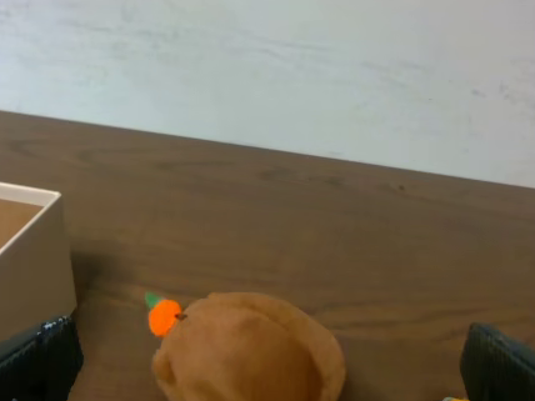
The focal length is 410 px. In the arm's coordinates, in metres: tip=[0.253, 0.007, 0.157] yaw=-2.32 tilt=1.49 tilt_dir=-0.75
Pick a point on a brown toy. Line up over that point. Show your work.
Brown toy: at (248, 361)
Going straight down, the gripper lands: below the picture
Gap right in the picture ≈ -0.001 m
Gap up in the picture ≈ 0.069 m
Picture right, in the arm's axes = (cos(yaw), sin(yaw)) = (cos(-2.32), sin(-2.32)) = (-0.681, -0.732)
Picture up, in the arm's axes = (-sin(yaw), cos(yaw)) = (0.732, -0.681)
Move = gap right × picture right + gap up × picture up = -0.001 × (-0.681, -0.732) + 0.069 × (0.732, -0.681) = (0.051, -0.046) m
Target = tip + move = (0.253, 0.007) + (0.051, -0.046) = (0.304, -0.039) m
Length of the move = √(0.051² + (-0.046)²) = 0.069 m
Lined up to begin with (within 0.02 m)? 0.069 ≥ 0.02, so no
